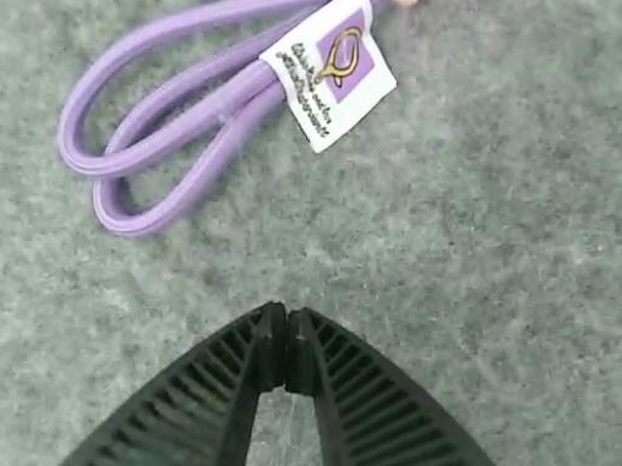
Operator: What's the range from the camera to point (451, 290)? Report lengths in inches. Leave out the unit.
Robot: 5.4
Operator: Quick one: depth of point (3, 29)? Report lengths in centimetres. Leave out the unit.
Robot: 14.2
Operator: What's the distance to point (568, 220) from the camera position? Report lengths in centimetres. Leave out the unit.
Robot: 13.9
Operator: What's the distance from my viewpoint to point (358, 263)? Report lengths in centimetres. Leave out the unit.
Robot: 13.7
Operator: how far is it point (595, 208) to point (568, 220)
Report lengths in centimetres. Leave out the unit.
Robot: 0.8
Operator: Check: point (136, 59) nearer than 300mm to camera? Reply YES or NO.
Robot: YES.
